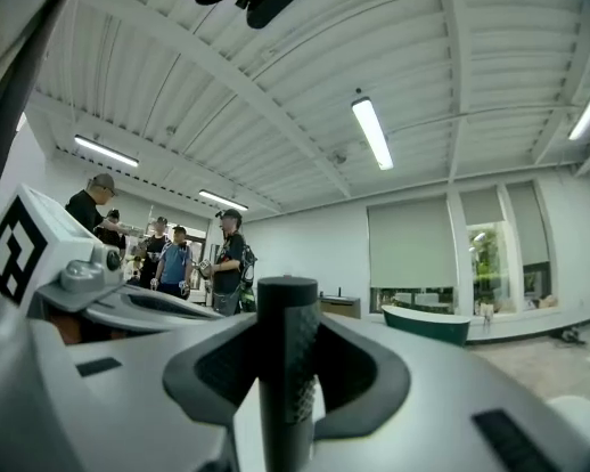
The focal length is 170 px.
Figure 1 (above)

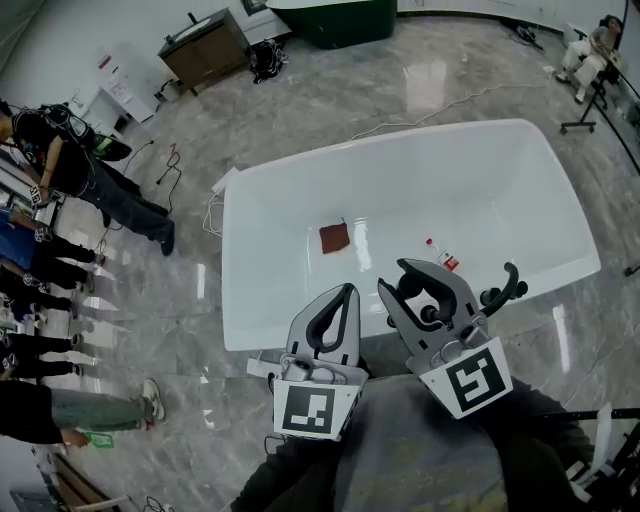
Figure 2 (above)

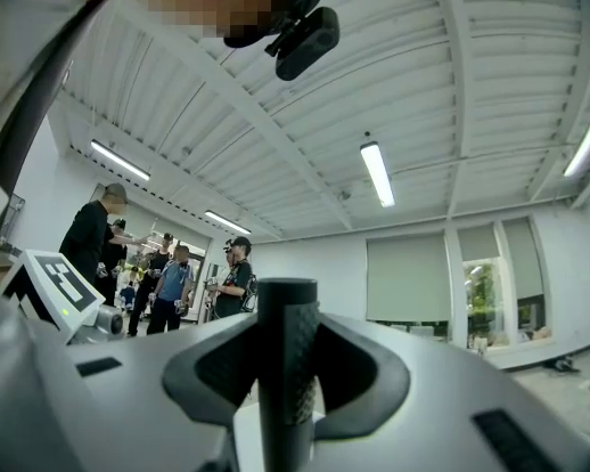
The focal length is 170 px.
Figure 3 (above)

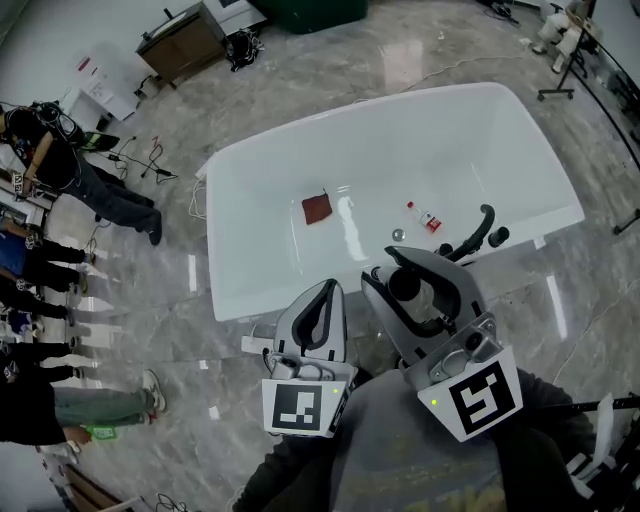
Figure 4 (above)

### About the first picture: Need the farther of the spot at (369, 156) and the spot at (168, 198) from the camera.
The spot at (168, 198).

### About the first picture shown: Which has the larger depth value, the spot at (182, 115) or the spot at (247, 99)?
The spot at (182, 115).

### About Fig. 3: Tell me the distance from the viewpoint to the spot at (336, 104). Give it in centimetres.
139 centimeters.

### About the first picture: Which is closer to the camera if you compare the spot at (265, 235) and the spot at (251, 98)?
The spot at (251, 98).

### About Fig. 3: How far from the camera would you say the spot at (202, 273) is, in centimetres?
443 centimeters.

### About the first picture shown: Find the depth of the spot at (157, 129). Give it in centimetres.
179 centimeters.

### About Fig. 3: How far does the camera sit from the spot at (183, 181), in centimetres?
256 centimeters.

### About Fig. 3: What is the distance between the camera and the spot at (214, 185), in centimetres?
289 centimeters.

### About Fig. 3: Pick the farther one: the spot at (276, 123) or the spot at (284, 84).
The spot at (276, 123).

